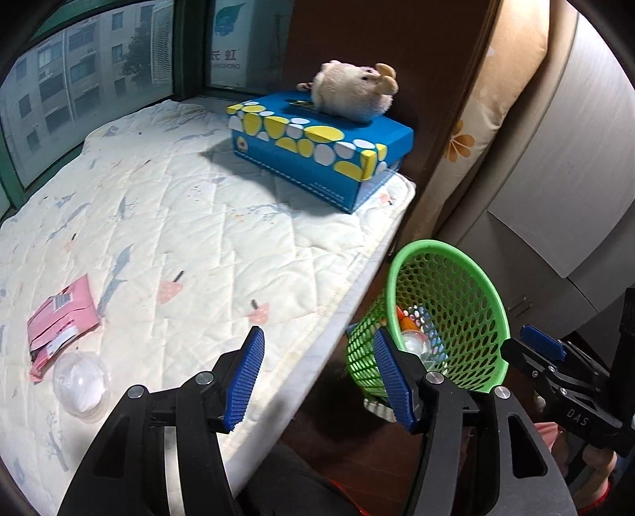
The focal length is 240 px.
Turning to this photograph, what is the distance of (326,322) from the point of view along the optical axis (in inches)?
8.35

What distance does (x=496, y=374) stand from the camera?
11.13 inches

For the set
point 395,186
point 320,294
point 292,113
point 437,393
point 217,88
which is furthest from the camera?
point 217,88

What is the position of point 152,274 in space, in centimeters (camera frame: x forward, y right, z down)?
(21.0, -16.8, 0.4)

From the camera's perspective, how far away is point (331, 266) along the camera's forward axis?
0.801 ft

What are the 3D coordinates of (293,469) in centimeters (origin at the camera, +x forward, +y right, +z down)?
(24.0, -3.1, 26.1)

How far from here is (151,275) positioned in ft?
0.684

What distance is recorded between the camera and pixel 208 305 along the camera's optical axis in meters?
0.202

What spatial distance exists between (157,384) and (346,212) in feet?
0.886

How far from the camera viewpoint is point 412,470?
1.846ft

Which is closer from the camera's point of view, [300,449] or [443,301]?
[443,301]

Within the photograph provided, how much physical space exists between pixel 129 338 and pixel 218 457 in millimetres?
189

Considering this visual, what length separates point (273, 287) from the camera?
0.222 m

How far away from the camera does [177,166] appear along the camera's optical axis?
0.317m

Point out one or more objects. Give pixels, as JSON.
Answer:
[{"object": "pink wrapper packet", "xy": [60, 318]}, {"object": "clear plastic dome lid", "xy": [80, 382]}, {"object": "green mesh basket", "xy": [472, 302]}]

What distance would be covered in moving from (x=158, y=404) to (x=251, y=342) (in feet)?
0.170

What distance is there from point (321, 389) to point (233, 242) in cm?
61.9

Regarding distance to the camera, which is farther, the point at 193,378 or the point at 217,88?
the point at 217,88
